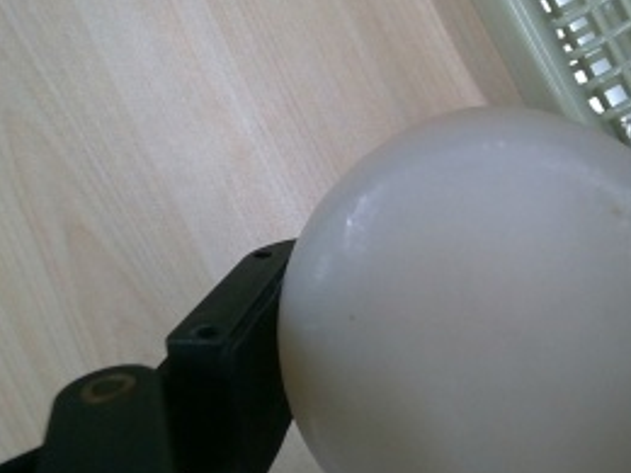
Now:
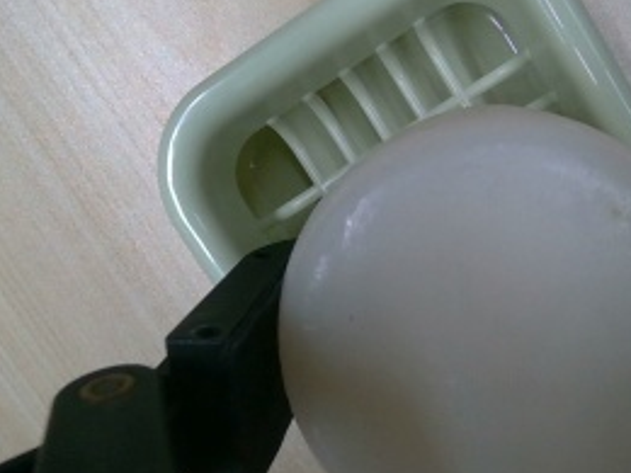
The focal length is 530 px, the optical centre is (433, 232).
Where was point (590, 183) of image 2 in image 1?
moved
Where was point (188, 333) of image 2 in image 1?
on the gripper
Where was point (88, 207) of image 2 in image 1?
out of view
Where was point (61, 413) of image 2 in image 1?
on the gripper
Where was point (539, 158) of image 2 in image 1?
moved
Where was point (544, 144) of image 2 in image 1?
moved
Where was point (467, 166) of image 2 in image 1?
moved
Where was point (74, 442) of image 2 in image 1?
on the gripper
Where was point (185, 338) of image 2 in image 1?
on the gripper
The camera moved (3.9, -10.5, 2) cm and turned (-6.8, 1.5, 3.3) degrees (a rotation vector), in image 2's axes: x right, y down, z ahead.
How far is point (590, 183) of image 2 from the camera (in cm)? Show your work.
Match in image 1: it moved, so can't triangulate
Depth: about 6.7 cm
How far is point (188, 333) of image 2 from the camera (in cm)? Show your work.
Match in image 1: it moves with the camera, so can't triangulate
Depth: about 6.7 cm
